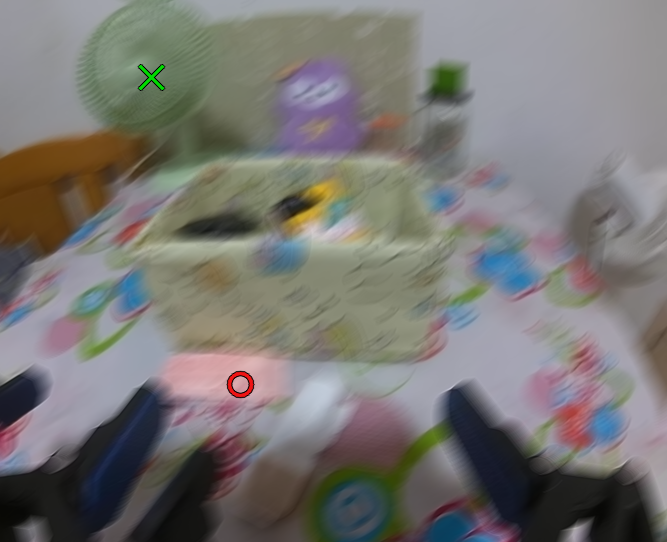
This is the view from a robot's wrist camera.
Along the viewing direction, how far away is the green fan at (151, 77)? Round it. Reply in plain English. It's about 0.37 metres away.
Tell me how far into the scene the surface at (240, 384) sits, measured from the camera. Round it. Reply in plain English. I'd say 0.21 metres.
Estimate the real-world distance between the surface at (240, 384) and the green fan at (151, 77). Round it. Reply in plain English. It comes to 0.42 metres.
